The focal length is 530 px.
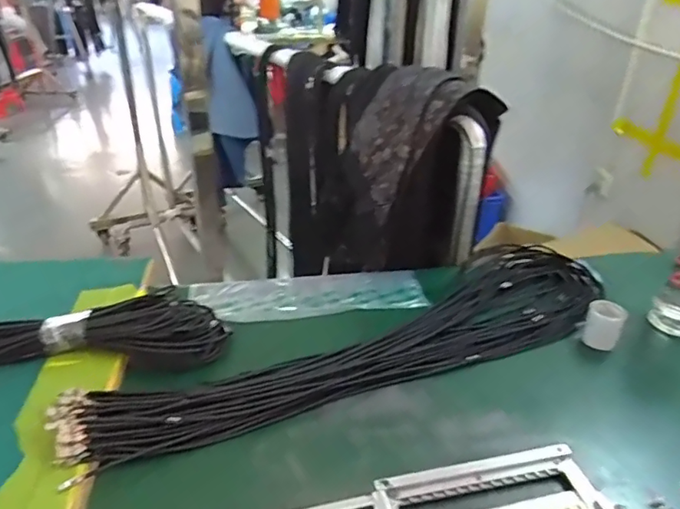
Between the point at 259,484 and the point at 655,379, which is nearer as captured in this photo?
the point at 259,484

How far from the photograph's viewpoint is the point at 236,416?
22.05 inches

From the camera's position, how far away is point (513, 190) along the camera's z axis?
221.8 cm

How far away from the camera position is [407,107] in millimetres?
753

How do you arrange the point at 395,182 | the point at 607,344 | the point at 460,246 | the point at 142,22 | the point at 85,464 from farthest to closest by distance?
the point at 142,22, the point at 460,246, the point at 395,182, the point at 607,344, the point at 85,464

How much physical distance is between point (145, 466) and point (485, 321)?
1.474ft

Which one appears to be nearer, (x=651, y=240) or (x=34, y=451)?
(x=34, y=451)

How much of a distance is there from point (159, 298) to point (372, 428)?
1.073 ft

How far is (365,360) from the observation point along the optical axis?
644mm

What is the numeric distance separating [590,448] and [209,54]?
3.988 ft

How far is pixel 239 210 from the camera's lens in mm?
2208

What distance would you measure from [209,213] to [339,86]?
0.36 metres

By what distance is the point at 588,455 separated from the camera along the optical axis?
22.39 inches

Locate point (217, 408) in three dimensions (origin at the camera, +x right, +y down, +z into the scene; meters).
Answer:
(-0.129, 0.163, 0.564)

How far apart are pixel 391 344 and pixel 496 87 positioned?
1517mm

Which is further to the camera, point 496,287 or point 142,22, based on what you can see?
point 142,22

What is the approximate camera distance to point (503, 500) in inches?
19.67

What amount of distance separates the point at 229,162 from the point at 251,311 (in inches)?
33.38

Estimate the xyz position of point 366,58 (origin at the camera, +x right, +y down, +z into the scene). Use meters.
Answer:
(0.087, -0.642, 1.749)

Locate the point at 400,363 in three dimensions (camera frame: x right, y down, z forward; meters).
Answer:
(0.074, 0.134, 0.656)

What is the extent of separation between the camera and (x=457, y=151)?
773 millimetres

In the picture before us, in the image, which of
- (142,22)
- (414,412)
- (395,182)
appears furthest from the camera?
(142,22)

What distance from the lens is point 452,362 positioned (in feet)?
2.17
